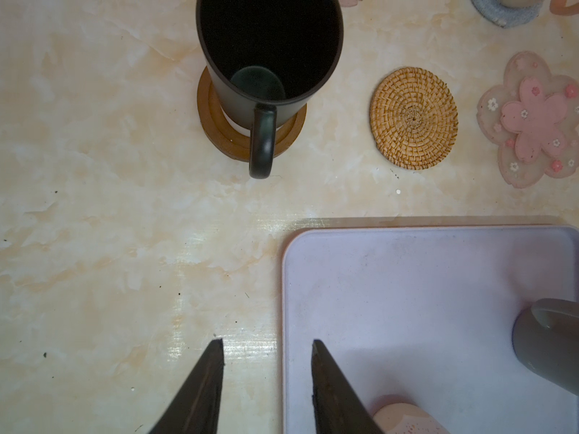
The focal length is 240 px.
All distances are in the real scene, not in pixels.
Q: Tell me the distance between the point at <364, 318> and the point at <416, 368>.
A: Close to 3.3 inches.
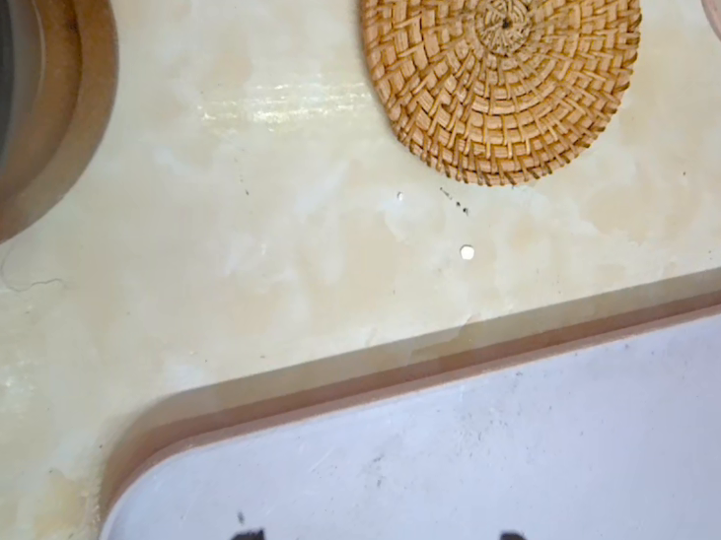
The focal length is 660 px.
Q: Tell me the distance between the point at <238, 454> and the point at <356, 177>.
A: Close to 3.8 inches.
